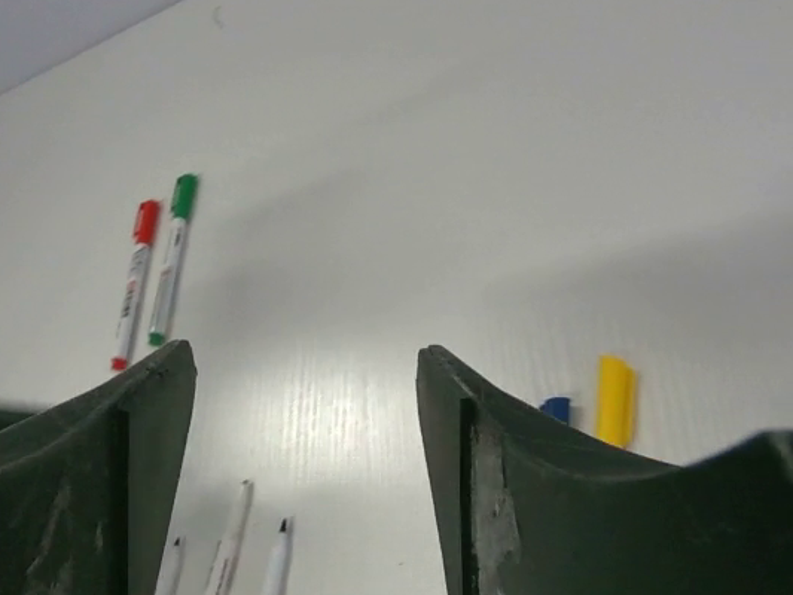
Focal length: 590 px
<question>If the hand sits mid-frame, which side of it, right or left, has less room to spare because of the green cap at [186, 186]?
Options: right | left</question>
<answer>left</answer>
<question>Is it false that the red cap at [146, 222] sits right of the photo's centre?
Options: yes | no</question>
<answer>yes</answer>
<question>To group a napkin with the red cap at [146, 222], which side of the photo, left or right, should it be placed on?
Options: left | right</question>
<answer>left</answer>
